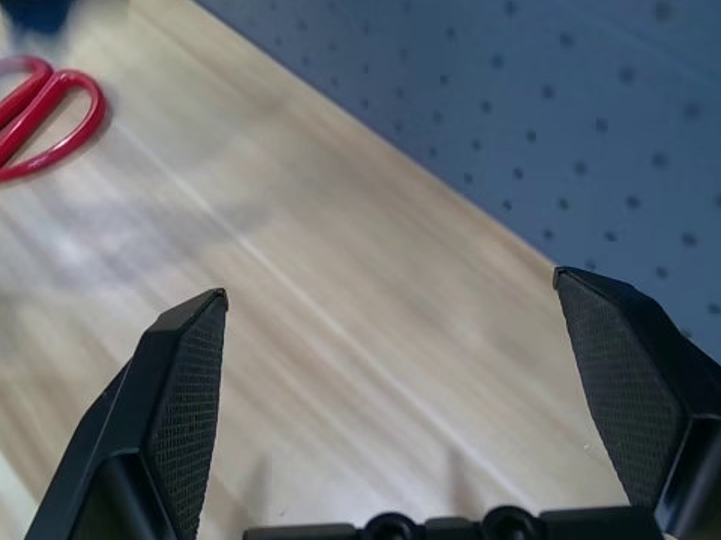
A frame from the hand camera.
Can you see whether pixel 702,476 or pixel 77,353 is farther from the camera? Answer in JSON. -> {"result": "pixel 77,353"}
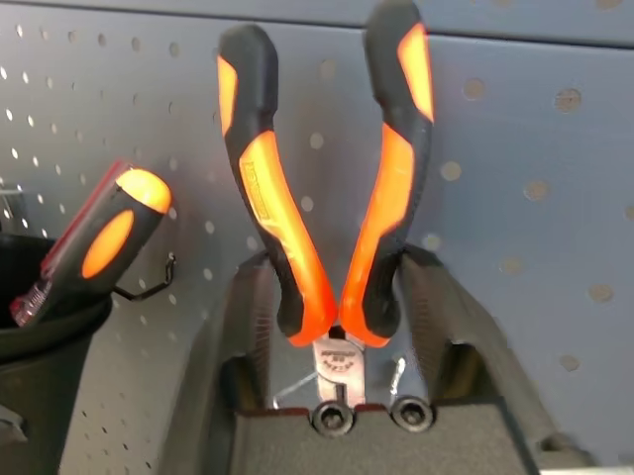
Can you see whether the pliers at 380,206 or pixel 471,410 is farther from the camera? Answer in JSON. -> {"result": "pliers at 380,206"}
